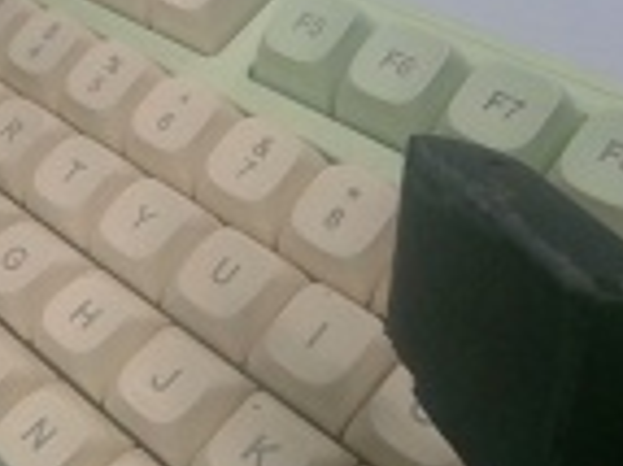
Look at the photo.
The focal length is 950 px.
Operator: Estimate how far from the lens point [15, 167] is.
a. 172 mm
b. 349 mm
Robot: a
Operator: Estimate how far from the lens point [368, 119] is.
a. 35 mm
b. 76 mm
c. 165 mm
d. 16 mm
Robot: c
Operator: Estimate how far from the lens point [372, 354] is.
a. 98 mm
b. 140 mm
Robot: b
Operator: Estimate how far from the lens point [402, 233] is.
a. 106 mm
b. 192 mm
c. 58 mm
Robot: a
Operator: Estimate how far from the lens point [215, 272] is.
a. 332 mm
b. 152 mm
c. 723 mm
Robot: b
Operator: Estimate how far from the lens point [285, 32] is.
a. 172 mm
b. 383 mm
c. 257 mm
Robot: a
